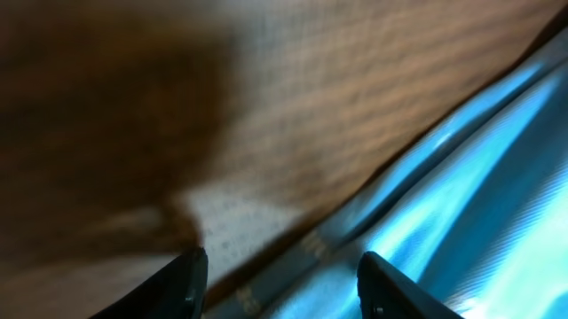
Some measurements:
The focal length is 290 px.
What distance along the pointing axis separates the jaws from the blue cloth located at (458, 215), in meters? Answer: 0.03
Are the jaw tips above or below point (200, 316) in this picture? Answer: above
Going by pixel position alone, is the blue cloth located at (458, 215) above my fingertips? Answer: yes
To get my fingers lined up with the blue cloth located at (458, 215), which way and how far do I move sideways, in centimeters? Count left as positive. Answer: -7
